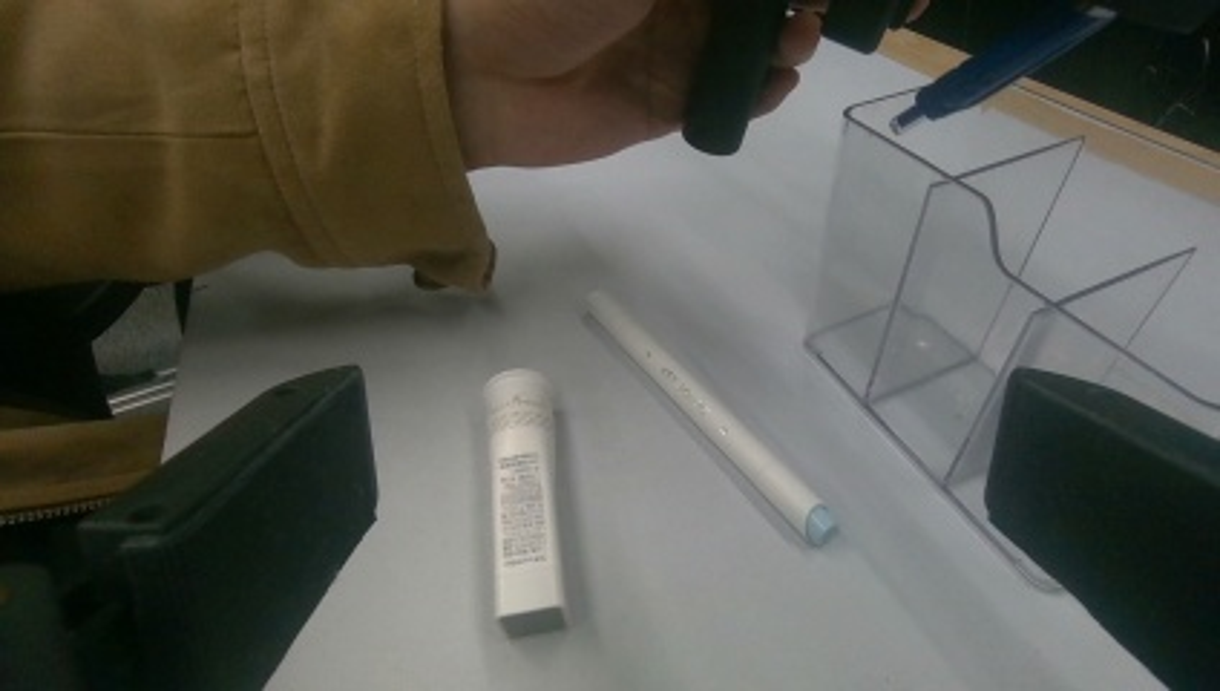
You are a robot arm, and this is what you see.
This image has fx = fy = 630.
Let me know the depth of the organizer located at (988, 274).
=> roughly 16.5 cm
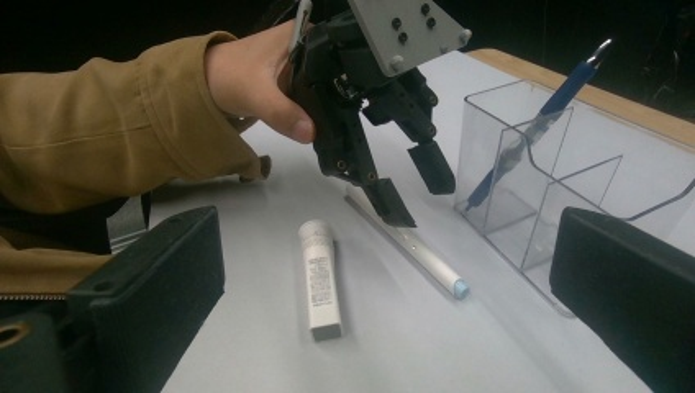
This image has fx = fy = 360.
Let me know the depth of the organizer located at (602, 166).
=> roughly 21.2 cm
